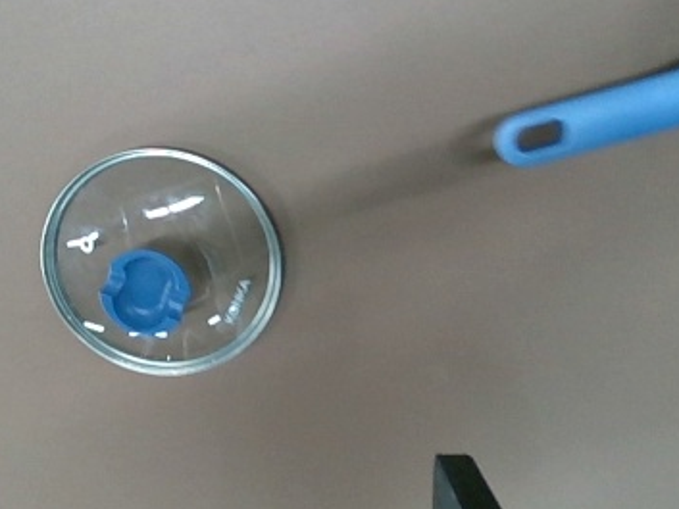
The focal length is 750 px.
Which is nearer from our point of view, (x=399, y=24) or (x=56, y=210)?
(x=399, y=24)

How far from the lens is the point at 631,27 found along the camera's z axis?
476 mm

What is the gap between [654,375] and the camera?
565mm

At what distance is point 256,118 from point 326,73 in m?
0.054

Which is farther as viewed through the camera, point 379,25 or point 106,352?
point 106,352

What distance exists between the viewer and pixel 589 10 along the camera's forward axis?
47.1 cm

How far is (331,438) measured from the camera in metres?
0.579

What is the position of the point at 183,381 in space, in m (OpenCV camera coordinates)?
(-0.117, 0.094, 0.560)

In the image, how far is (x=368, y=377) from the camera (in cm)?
56.1

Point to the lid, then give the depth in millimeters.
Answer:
[158, 262], 477 millimeters

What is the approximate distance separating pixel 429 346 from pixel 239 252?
15.3 centimetres

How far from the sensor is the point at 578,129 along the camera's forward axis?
401mm

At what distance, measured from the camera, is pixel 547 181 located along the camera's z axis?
1.676 feet

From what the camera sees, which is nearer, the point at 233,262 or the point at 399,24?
the point at 399,24

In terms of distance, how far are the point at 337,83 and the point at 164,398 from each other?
0.269 meters

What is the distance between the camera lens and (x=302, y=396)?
1.855 ft

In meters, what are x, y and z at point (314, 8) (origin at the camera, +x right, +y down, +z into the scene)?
(-0.016, -0.157, 0.466)

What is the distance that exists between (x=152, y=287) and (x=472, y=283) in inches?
8.67
